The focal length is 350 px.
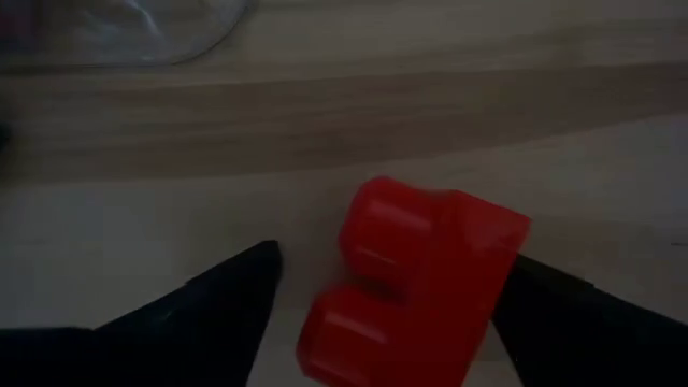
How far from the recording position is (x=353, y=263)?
0.295 feet

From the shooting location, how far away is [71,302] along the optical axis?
0.354 feet

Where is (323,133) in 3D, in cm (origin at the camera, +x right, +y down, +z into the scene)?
(-0.7, -1.8, 10.5)

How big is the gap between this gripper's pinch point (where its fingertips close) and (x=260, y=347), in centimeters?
4.8

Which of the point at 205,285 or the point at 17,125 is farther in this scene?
the point at 17,125

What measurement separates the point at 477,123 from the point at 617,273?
65 mm

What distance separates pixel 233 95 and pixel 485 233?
80 mm

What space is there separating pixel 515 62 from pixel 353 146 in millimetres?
55

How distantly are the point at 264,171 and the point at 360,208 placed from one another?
35mm

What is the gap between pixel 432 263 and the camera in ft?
0.265

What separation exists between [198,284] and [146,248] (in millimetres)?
44

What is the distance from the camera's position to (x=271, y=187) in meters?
0.106

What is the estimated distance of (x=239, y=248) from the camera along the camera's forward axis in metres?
0.107

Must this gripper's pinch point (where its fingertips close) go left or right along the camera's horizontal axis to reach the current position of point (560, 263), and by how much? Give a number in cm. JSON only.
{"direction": "right", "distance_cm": 5.6}

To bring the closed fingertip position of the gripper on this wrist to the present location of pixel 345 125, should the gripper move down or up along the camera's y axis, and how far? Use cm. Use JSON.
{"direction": "up", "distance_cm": 3.9}

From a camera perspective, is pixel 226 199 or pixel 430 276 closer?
pixel 430 276

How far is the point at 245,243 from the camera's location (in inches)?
4.22

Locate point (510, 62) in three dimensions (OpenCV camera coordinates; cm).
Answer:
(4.9, -3.9, 10.4)

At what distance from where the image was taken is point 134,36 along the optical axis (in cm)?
10.2

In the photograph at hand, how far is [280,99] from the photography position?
104mm

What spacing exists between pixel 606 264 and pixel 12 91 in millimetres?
189

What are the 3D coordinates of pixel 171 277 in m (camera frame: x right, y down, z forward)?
(-0.055, 0.026, 0.108)

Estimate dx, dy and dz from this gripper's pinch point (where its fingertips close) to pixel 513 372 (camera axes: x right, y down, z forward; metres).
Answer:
(0.043, 0.038, 0.001)

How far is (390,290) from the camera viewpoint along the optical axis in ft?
0.295

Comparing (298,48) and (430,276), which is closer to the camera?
(430,276)
